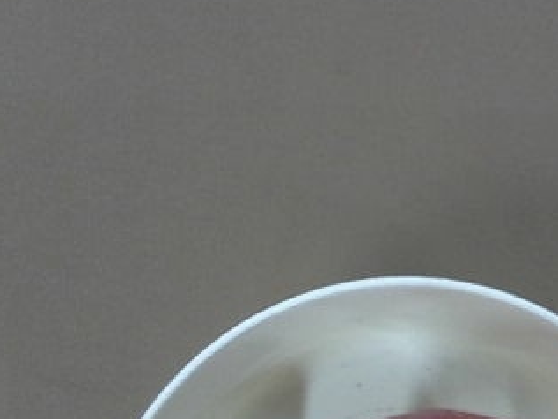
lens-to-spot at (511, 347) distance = 179 mm
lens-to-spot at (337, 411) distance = 186 mm
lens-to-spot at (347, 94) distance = 205 mm
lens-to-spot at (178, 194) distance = 207 mm
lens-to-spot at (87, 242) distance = 208 mm
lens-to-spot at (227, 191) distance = 205 mm
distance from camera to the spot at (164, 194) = 207 mm
